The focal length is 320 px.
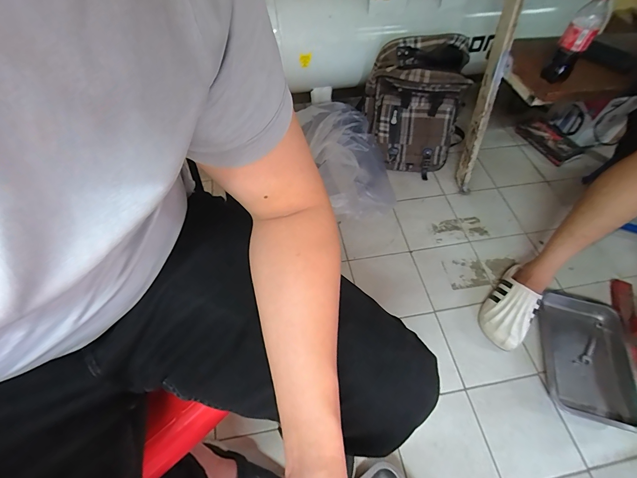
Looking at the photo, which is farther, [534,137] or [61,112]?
[534,137]

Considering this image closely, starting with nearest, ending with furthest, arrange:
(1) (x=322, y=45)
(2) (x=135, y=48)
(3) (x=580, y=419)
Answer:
(2) (x=135, y=48), (3) (x=580, y=419), (1) (x=322, y=45)

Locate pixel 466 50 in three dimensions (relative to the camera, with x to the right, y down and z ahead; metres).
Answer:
(0.422, -0.536, 0.915)

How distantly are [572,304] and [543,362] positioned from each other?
18.6 cm

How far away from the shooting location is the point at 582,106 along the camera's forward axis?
103.8 centimetres

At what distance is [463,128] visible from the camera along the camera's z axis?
1.156 meters

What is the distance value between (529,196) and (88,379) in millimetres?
1211

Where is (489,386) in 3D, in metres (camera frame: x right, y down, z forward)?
(0.406, 0.350, 0.763)

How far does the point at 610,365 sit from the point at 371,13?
1100mm

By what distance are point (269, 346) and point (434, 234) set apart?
2.783ft

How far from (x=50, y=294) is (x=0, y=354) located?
0.096 m

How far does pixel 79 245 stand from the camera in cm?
20.1

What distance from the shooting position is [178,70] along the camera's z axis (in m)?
0.157

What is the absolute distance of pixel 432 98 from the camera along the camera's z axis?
972 mm

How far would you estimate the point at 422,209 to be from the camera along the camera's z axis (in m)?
1.064

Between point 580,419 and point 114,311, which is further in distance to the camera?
point 580,419

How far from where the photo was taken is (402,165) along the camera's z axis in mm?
1112

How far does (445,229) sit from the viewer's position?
1023mm

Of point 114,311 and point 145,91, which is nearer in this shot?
point 145,91

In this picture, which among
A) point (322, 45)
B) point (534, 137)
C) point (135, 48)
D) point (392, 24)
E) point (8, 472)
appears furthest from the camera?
point (534, 137)

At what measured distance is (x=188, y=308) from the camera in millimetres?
314

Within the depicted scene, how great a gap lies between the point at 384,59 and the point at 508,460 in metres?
1.048

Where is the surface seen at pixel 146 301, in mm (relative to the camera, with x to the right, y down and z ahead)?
(-171, 62, 319)
